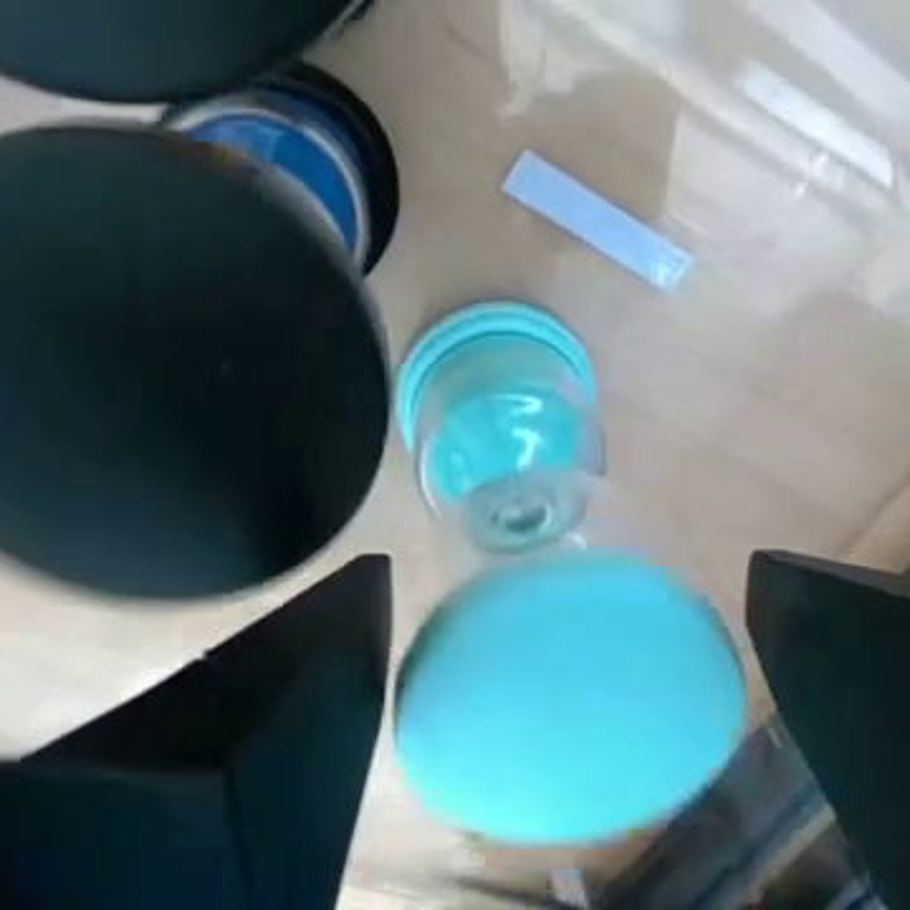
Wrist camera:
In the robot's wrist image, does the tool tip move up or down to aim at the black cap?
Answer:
Up
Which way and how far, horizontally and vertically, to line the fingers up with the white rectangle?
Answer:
Right by 0.9 cm, up by 4.1 cm
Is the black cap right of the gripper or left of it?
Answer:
Left
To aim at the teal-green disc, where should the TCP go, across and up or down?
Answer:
Left by 0.3 cm, down by 0.4 cm
